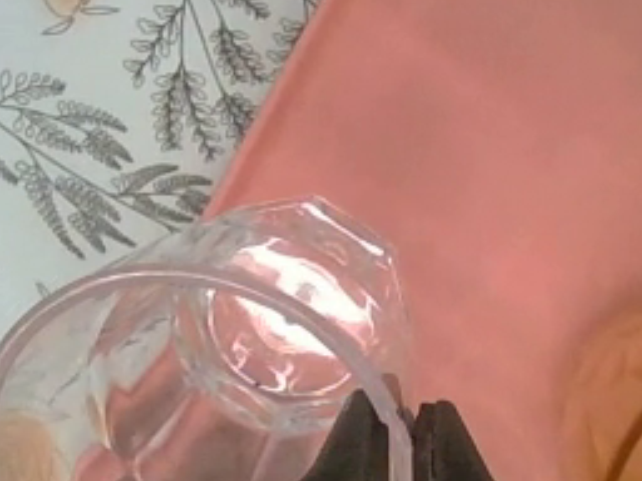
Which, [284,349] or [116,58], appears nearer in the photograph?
[284,349]

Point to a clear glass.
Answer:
(204, 412)

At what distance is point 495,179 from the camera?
0.259 metres

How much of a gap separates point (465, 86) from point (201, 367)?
10.9 centimetres

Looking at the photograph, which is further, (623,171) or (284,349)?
(623,171)

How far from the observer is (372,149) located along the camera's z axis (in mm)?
259

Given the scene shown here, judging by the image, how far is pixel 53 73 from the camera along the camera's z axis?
0.860ft

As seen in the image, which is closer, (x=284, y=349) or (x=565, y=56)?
(x=284, y=349)

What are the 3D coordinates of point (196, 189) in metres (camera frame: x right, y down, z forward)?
(-0.032, -0.013, 0.265)

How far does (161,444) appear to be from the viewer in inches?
7.32

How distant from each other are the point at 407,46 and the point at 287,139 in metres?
0.039

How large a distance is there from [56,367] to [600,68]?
157mm

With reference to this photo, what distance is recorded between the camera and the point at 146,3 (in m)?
0.260

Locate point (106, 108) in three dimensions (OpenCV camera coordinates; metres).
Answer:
(-0.055, -0.034, 0.263)

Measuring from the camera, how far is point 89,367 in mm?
183

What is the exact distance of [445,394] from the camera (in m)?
0.266

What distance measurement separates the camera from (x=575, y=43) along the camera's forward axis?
0.254m

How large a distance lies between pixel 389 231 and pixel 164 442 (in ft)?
0.320
